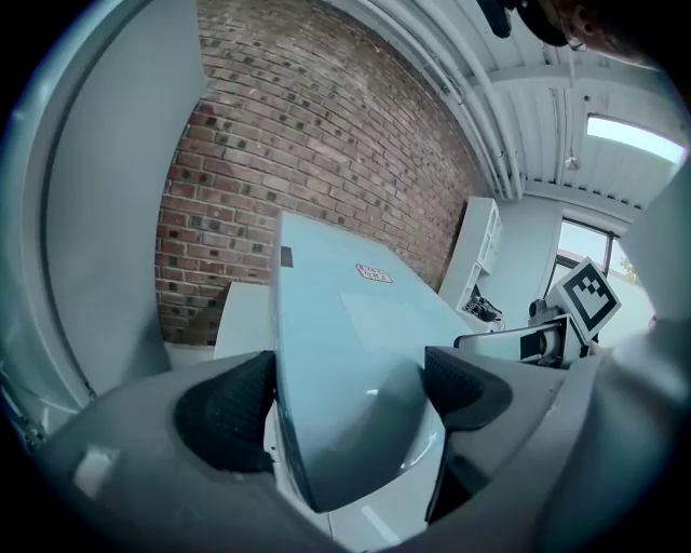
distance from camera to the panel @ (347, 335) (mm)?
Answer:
Around 89 mm
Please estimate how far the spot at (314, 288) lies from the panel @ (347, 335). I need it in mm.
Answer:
Around 35 mm
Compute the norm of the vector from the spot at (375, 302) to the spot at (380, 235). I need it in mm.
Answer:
Around 923 mm
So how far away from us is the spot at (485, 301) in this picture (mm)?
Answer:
Around 1675 mm
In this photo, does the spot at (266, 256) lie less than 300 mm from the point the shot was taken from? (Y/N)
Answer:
N
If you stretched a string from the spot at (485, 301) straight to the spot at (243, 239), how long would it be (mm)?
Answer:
Around 2478 mm
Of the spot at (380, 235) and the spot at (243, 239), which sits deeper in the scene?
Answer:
The spot at (380, 235)
